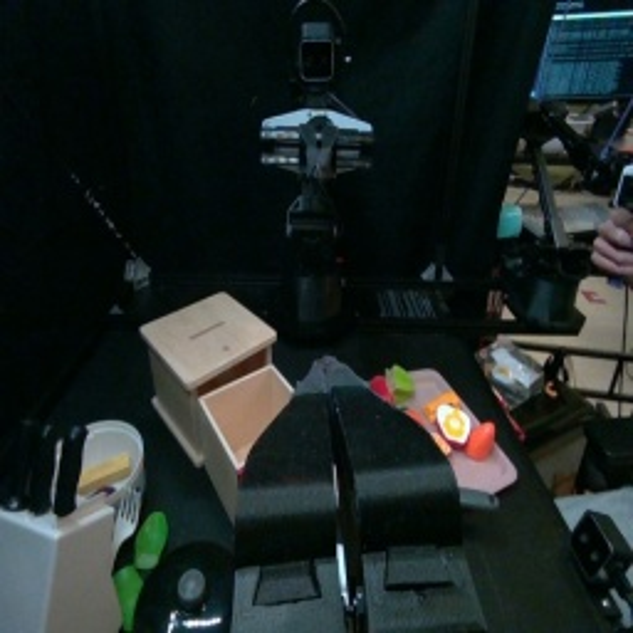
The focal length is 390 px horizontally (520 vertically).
Depth of the point at x=406, y=520 from the viewer? Answer in meters. Answer in JSON. -> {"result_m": 0.071}
does the point at x=216, y=537 exceed 0.1 m in distance from the camera
Answer in JSON. -> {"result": false}
Let me check the distance from the point at x=216, y=537 to the point at x=406, y=520. Answer in meters. Answer in JSON. -> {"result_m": 0.035}
